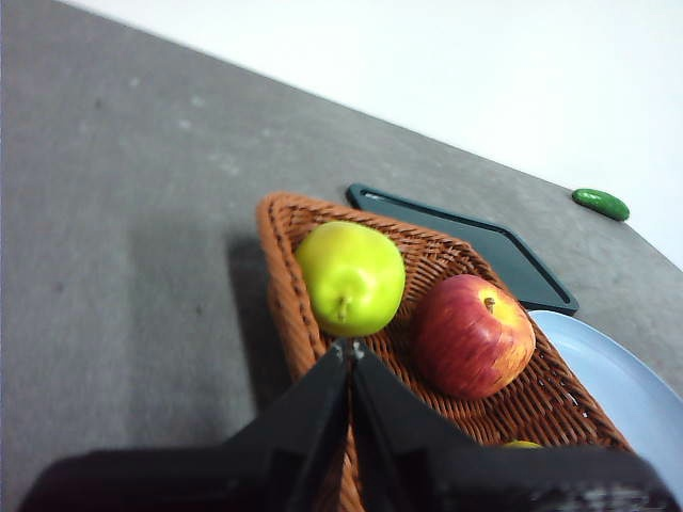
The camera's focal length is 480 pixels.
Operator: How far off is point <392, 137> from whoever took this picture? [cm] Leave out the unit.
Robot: 79.7
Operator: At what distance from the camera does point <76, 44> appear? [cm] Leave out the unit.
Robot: 51.2
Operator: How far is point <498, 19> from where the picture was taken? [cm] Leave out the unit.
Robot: 79.1
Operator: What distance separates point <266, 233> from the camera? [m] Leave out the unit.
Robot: 0.277
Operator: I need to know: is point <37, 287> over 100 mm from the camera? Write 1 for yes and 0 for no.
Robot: 1
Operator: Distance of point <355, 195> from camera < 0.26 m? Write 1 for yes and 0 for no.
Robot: 0
